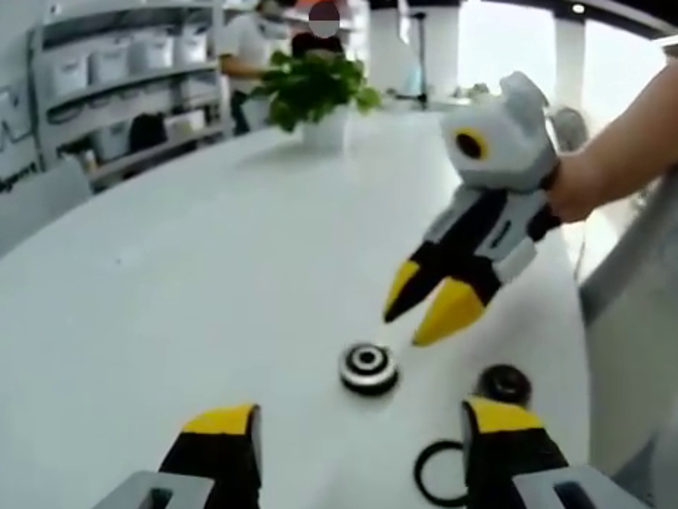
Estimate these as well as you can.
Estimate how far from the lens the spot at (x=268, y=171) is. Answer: Roughly 27.8 inches.
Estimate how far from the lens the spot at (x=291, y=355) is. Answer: Roughly 9.6 inches.
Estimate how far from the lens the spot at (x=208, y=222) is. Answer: Roughly 18.9 inches.
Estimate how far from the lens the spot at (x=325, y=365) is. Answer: Roughly 9.1 inches.
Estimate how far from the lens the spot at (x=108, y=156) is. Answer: Roughly 65.2 inches.
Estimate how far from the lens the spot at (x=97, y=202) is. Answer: Roughly 28.0 inches.
